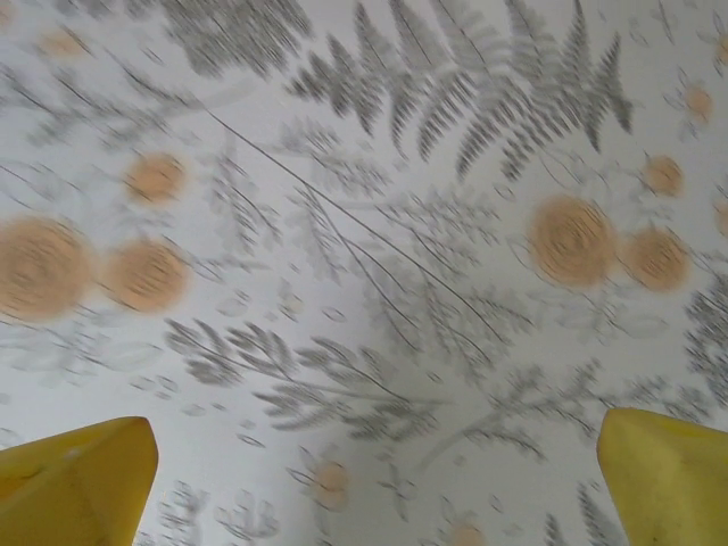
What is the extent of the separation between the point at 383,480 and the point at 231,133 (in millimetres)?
151

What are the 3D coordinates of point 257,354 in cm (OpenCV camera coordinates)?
(-4.3, 3.1, 17.1)

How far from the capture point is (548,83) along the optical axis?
0.202m

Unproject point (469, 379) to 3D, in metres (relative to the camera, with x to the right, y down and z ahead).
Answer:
(0.041, 0.043, 0.180)

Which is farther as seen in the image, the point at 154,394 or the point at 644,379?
the point at 644,379

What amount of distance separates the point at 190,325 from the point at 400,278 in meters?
0.085

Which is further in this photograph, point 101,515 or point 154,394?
point 154,394

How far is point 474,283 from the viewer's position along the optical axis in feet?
0.607

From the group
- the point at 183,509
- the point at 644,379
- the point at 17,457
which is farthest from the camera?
the point at 644,379

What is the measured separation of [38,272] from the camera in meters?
0.166

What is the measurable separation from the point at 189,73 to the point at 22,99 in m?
0.065

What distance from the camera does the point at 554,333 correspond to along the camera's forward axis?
7.34 inches

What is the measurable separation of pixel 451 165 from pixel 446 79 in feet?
0.131

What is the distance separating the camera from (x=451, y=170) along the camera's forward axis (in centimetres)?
19.0

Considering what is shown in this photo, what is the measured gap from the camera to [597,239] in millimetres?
194

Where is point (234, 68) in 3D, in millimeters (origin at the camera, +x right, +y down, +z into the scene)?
(-56, -86, 185)

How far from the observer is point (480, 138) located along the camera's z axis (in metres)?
0.194

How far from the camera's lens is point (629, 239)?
0.644 ft

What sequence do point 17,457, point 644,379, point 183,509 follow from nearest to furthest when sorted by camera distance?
point 17,457
point 183,509
point 644,379

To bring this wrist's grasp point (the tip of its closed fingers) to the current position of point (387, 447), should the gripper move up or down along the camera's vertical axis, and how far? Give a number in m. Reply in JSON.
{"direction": "down", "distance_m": 0.033}

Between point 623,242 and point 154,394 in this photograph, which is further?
point 623,242

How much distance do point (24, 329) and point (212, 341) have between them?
6.8cm

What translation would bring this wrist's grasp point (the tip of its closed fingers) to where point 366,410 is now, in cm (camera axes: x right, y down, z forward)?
(-0.2, 1.9, 8.0)

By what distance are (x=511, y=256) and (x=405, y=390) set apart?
72mm

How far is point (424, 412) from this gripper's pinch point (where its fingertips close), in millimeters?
87

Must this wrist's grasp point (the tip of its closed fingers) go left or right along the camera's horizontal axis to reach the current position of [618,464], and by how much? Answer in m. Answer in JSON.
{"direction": "right", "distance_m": 0.048}

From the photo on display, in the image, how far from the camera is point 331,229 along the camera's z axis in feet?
0.594
